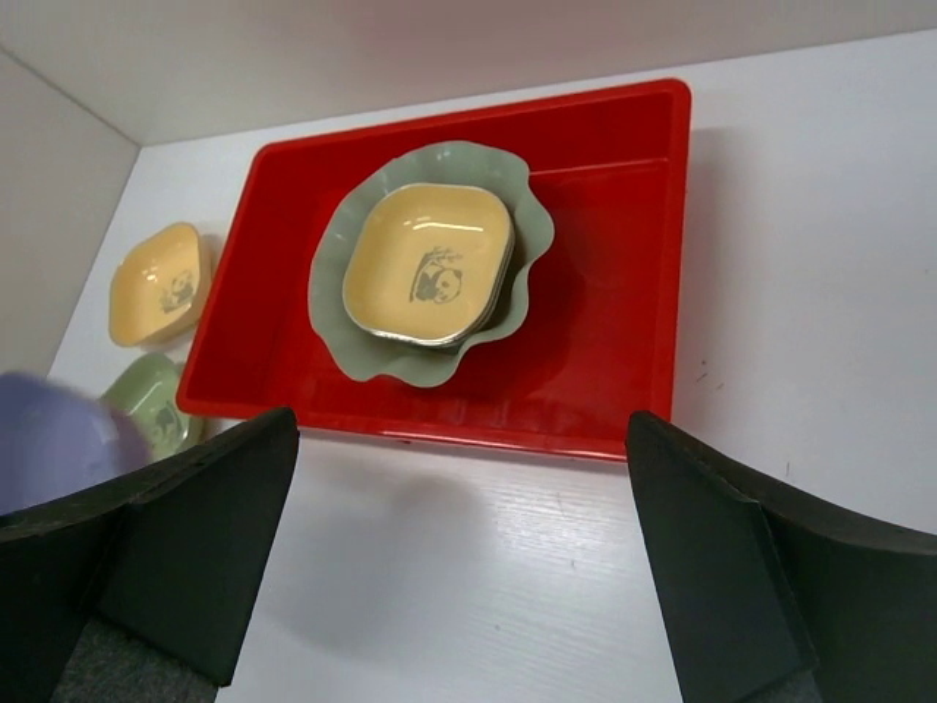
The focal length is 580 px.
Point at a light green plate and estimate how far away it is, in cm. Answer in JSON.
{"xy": [141, 394], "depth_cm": 64.6}
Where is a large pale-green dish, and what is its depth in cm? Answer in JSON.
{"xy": [362, 355], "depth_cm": 48.5}
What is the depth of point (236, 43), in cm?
60.4
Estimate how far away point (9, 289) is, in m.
0.711
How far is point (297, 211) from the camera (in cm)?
63.1
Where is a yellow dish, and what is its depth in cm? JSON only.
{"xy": [161, 284], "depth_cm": 71.0}
